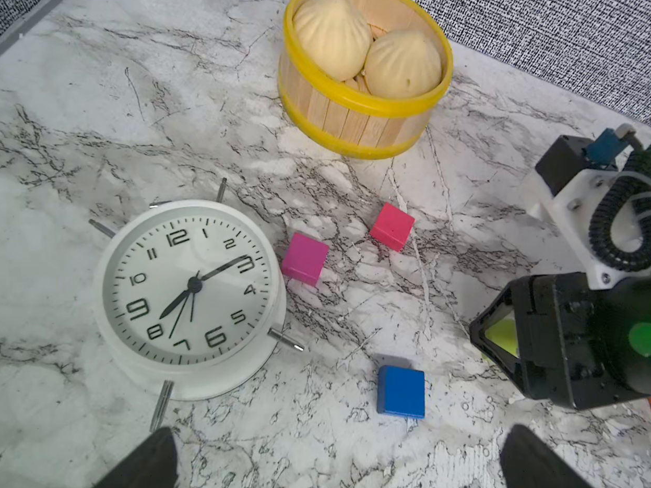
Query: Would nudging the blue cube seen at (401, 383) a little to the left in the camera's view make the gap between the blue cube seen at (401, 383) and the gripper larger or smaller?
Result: smaller
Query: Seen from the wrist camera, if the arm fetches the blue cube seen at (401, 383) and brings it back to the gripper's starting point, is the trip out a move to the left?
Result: no
